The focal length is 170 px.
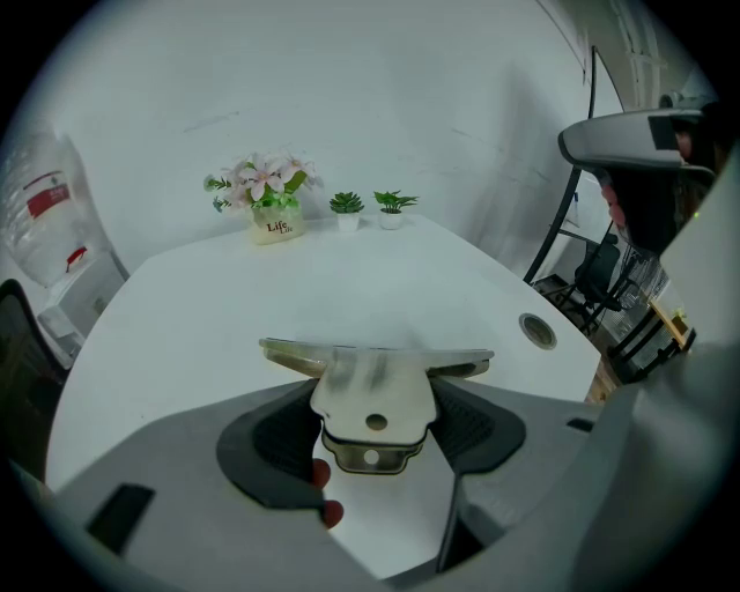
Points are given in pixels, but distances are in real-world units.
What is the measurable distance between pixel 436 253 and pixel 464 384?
0.958 feet

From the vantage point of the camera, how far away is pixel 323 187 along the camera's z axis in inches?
17.54

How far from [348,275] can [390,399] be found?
19.7 cm

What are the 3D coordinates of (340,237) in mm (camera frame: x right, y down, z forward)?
(-69, -126, 367)

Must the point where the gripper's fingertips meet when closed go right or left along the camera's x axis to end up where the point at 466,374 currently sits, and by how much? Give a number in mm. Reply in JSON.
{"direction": "right", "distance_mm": 63}

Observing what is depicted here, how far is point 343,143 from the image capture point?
0.386 meters

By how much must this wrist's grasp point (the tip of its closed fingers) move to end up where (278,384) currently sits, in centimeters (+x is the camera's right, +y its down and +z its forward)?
(-8.9, 2.4, 2.1)

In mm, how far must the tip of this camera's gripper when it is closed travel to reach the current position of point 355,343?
65

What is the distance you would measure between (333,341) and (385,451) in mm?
114

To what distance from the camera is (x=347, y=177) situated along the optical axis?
0.449 m

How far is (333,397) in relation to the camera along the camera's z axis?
0.285ft

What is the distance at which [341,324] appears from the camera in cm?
18.8

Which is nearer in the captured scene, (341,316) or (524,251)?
(341,316)

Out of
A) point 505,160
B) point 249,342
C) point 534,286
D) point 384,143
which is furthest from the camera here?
point 534,286

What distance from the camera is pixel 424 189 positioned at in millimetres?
549

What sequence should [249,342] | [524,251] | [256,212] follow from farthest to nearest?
[524,251] > [256,212] > [249,342]

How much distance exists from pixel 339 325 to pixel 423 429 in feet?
0.437

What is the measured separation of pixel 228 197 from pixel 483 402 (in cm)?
41.9

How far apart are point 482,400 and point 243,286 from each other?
301mm

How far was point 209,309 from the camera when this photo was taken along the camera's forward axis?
188 millimetres

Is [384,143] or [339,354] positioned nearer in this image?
[339,354]

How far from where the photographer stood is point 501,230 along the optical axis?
83.3 cm

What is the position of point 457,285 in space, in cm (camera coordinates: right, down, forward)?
(13.4, -1.6, 25.8)

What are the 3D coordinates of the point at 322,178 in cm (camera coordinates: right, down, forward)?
(-14.0, -32.8, 42.8)

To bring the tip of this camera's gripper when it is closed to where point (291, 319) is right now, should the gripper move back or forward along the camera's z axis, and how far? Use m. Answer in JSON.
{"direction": "forward", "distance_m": 0.078}

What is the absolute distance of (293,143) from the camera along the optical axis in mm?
343

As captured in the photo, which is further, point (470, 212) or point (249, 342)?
point (470, 212)
